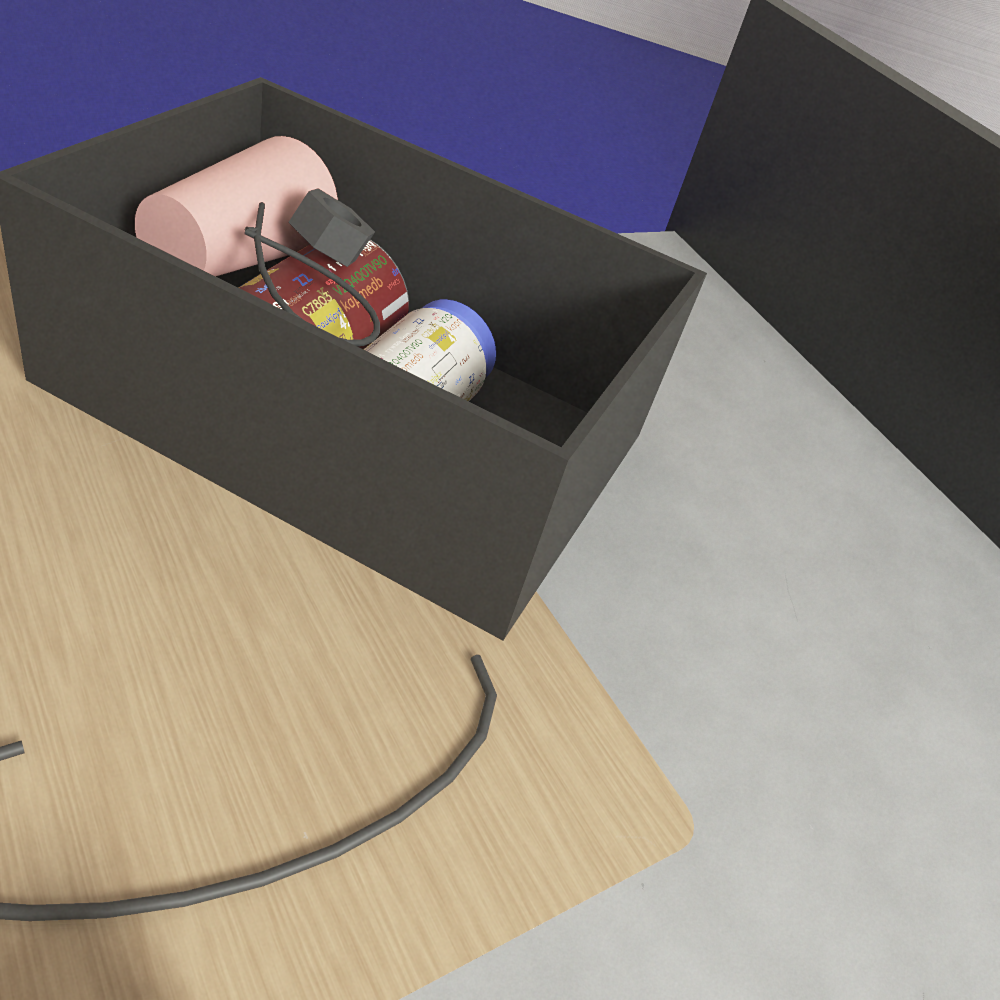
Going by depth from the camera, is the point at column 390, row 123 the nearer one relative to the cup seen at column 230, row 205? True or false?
false
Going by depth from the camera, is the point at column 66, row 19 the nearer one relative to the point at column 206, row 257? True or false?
false
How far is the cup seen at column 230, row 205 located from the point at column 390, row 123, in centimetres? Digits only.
216.6
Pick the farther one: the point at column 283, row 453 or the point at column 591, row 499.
point at column 591, row 499
